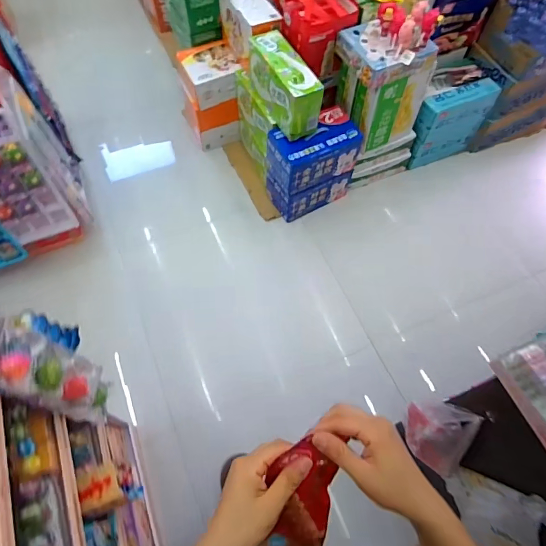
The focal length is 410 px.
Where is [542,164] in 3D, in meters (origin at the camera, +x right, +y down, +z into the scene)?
(1.210, -0.490, 1.832)

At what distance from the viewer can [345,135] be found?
4.948 feet

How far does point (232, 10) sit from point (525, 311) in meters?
1.680

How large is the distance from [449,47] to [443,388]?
1.679m

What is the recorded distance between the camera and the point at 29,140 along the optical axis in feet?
4.036

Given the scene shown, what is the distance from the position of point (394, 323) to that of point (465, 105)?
1.249m

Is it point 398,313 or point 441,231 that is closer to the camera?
point 441,231

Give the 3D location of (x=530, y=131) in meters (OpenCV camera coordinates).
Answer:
(1.153, -0.636, 1.826)

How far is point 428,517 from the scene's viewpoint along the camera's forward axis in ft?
1.219

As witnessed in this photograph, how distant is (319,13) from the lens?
140.2cm

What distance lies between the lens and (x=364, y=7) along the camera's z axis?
144.8cm

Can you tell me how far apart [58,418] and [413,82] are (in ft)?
4.815

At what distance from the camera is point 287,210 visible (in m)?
1.702

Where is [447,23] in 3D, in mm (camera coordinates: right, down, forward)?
(686, -977, 1598)

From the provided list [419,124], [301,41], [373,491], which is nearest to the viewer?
[373,491]

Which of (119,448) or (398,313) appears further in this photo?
(398,313)

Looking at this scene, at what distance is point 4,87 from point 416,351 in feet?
7.296

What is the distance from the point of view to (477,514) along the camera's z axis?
0.889 metres

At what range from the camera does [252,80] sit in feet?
5.060

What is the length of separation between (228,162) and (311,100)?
0.705 metres

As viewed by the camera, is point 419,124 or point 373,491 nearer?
point 373,491

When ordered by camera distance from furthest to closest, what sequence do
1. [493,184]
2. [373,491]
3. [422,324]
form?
1. [422,324]
2. [493,184]
3. [373,491]

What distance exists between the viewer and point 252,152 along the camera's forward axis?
184.2cm
